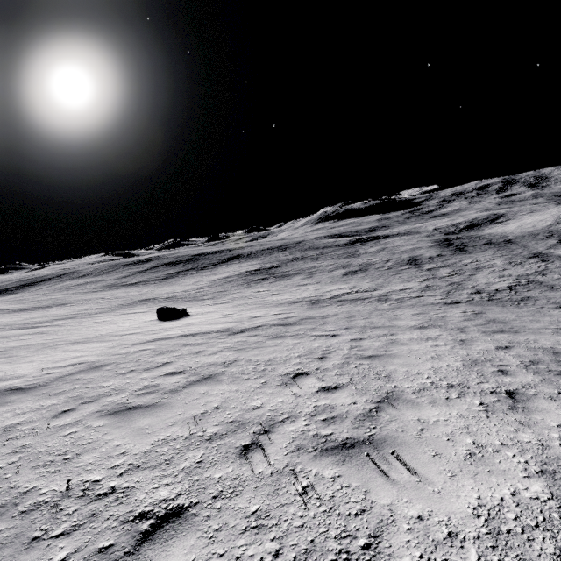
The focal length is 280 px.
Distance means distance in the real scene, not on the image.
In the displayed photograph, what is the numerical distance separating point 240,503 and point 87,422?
3.69m

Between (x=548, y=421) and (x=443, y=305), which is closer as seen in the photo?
(x=548, y=421)

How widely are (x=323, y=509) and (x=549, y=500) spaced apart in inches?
88.6

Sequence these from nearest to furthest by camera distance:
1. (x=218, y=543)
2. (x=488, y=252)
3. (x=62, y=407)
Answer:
1. (x=218, y=543)
2. (x=62, y=407)
3. (x=488, y=252)

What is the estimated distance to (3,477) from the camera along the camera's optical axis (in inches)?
146

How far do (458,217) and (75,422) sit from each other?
89.0 metres

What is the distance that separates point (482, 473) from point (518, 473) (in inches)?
15.0

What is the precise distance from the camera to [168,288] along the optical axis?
40.7 m

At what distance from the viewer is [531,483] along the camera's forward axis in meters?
3.02

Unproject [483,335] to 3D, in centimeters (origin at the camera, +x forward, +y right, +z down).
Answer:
(965, 698, 188)

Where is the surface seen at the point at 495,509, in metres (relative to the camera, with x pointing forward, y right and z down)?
(2.73, 2.09, 2.23)

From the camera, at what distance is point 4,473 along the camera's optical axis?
3.79 m

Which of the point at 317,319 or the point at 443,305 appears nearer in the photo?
the point at 317,319

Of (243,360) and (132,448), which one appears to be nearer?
(132,448)

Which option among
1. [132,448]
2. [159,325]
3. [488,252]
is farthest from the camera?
[488,252]

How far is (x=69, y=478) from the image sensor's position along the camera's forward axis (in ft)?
11.8

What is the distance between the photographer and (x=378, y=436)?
407 centimetres

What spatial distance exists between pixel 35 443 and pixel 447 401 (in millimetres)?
6879

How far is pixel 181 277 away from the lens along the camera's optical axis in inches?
2020

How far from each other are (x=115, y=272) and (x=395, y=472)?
80049 mm

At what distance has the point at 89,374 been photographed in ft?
25.6

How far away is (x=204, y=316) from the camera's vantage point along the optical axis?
57.4 feet

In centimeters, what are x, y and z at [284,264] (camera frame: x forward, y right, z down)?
(4897, 69, -283)
